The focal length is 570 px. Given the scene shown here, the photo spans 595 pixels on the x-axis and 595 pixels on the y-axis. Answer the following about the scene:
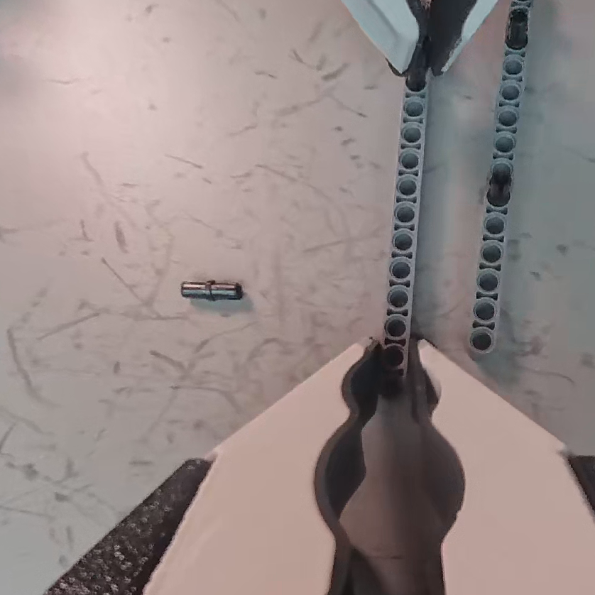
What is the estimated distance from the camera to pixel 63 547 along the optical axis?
0.514 ft

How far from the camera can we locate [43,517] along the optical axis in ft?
0.530

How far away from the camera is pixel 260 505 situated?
0.277 feet

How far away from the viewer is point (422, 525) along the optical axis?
13.4 cm

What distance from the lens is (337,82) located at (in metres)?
0.189

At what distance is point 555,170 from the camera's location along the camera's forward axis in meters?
0.160

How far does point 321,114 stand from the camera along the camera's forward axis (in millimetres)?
186

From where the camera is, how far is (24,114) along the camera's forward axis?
0.699 feet

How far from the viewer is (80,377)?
17.4 cm
